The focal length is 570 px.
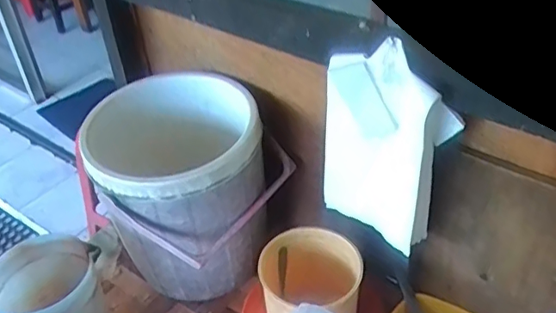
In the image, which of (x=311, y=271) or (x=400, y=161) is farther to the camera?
(x=311, y=271)

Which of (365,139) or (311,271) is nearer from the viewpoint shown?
(365,139)

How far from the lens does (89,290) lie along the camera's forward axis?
73.6 cm

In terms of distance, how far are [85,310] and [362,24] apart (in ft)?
1.637

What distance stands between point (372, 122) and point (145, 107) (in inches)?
14.34

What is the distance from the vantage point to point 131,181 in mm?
748

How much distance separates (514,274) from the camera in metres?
0.737

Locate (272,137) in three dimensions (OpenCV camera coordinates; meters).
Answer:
(-0.009, -0.030, 0.891)

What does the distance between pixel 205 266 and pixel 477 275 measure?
1.263 ft

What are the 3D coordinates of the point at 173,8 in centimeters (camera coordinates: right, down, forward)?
(-16.3, -23.1, 88.8)

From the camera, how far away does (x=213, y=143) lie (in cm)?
95.4

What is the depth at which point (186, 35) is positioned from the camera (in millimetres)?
912

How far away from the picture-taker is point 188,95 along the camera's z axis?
0.908 m

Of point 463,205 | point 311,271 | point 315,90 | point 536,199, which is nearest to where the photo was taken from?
point 536,199

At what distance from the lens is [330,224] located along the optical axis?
0.924 meters

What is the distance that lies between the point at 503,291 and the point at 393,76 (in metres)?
0.337

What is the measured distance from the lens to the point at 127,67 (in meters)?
1.005

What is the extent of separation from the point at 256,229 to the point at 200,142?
177 millimetres

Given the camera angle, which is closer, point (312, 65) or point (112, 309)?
point (312, 65)

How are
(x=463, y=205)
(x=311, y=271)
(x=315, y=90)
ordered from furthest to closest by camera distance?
(x=311, y=271), (x=315, y=90), (x=463, y=205)

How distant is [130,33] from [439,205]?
0.584 m

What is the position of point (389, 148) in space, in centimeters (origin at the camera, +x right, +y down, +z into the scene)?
(13.6, -1.0, 69.7)

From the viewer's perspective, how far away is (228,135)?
0.958 m
